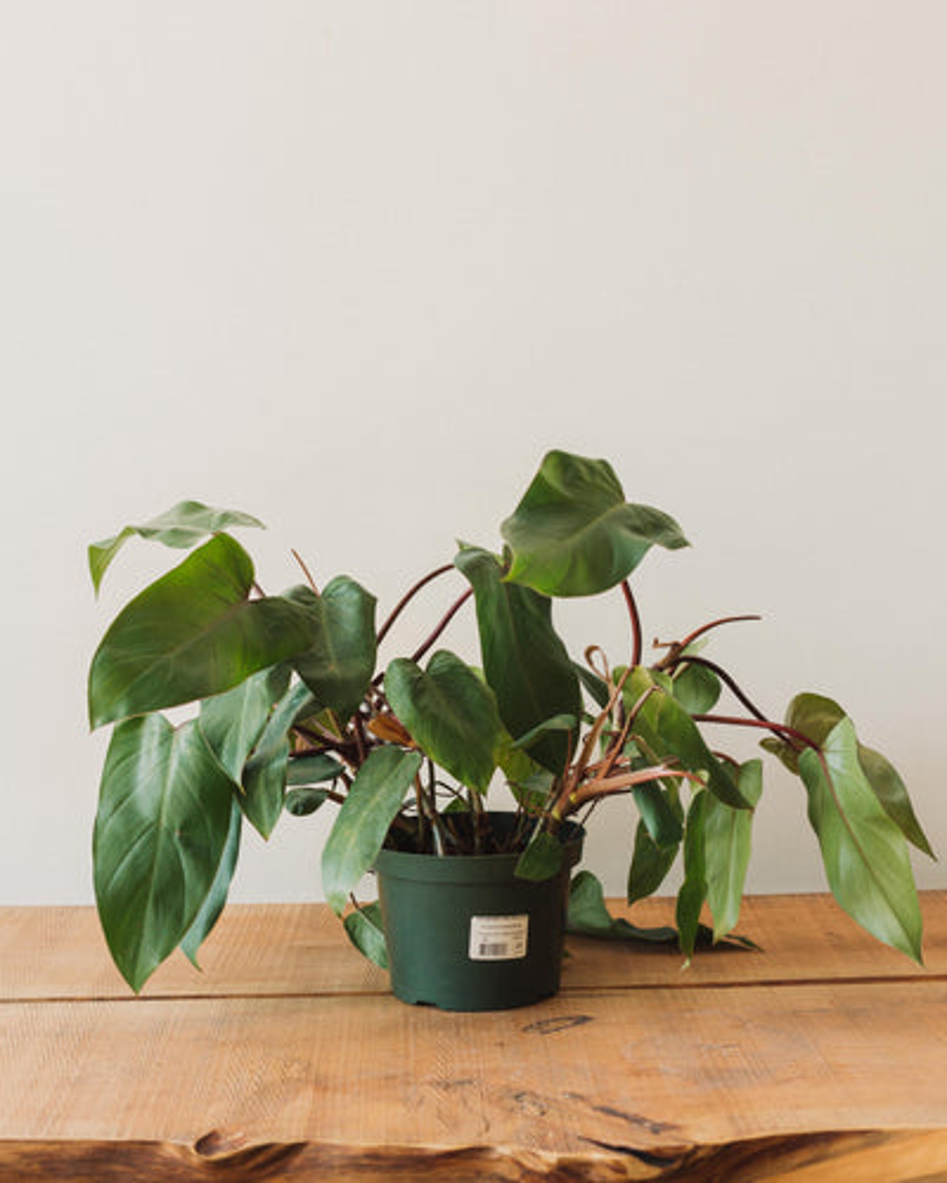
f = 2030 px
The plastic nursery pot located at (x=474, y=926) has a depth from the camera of 161 cm.
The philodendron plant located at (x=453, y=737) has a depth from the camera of 148 cm.
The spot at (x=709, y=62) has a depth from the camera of 197 cm.
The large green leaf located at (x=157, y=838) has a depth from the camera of 149 cm.
